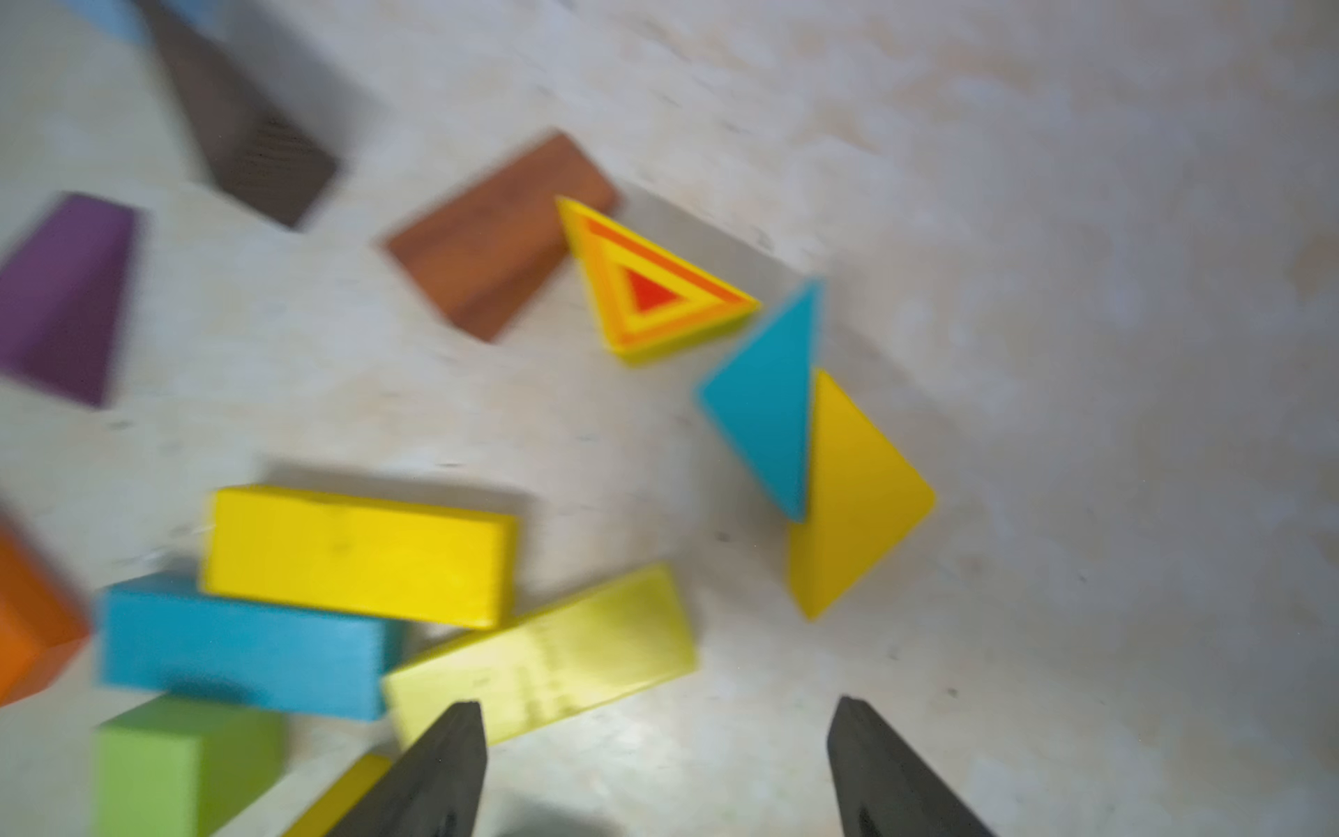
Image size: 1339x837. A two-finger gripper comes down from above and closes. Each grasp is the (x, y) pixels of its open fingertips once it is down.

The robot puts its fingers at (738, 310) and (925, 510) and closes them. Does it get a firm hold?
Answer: No

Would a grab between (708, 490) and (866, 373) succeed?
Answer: Yes

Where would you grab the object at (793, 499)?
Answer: [[712, 500], [887, 396]]

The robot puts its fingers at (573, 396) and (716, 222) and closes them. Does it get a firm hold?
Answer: Yes

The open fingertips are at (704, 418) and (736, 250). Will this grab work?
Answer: No

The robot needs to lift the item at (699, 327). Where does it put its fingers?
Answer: [[606, 401], [688, 235]]

